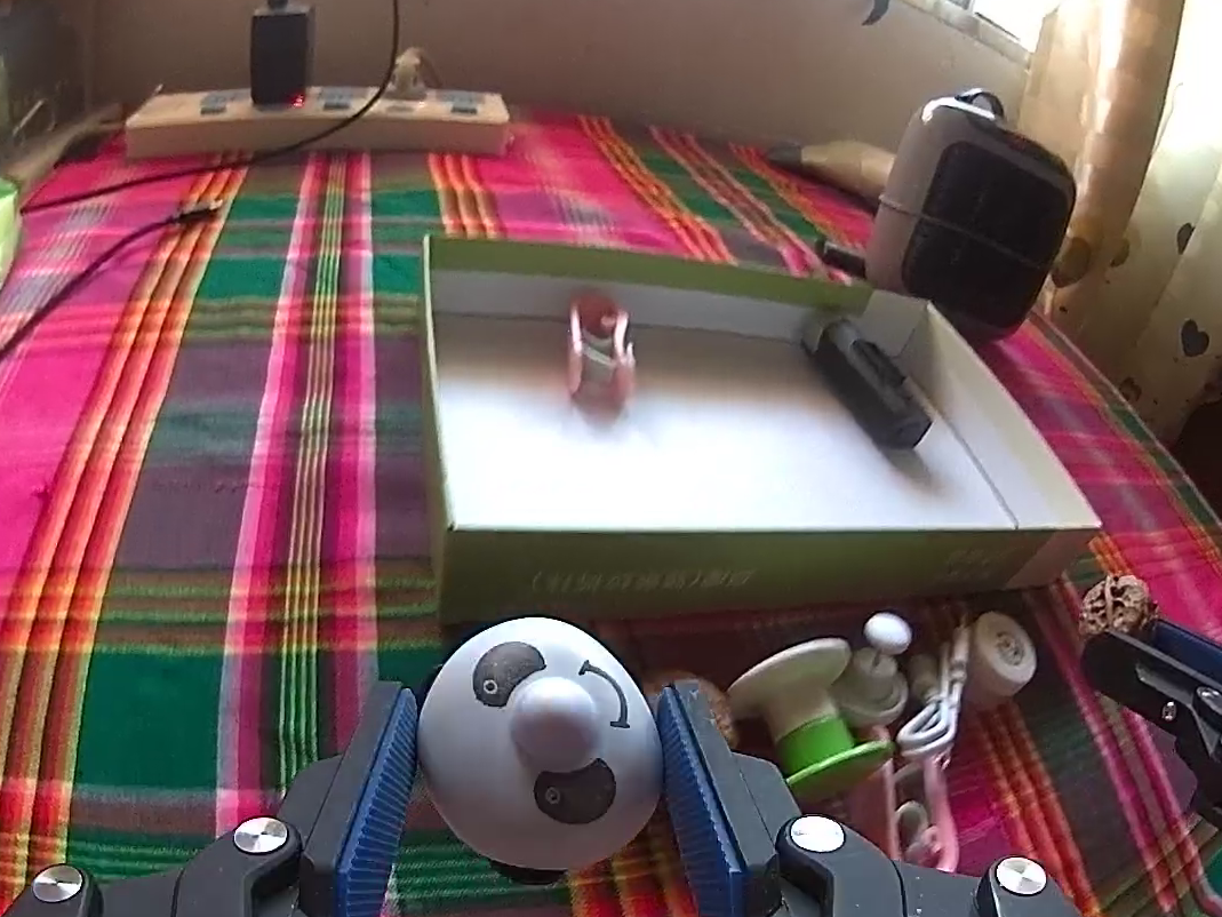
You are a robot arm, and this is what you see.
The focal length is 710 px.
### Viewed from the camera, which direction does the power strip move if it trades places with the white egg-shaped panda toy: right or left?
Right.

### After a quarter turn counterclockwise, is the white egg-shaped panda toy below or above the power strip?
Above.

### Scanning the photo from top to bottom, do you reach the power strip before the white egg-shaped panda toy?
Yes.

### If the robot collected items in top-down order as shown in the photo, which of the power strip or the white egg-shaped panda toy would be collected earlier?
The power strip.

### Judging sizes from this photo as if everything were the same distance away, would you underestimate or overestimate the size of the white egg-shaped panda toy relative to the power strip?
Overestimate.

